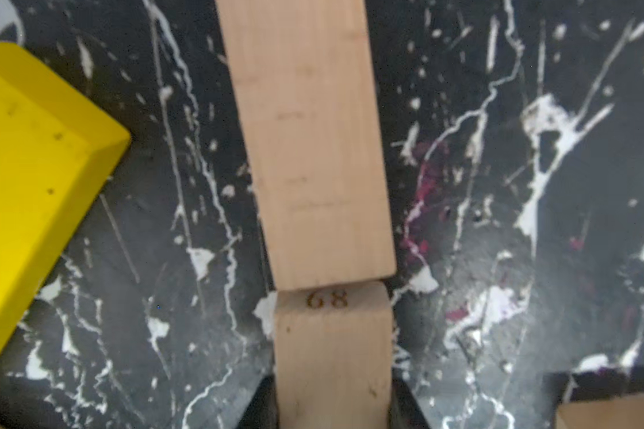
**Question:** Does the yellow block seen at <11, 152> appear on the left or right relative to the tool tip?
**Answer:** left

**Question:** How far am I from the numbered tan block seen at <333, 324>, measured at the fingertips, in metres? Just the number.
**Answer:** 0.030

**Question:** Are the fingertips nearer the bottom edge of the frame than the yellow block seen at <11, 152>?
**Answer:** yes

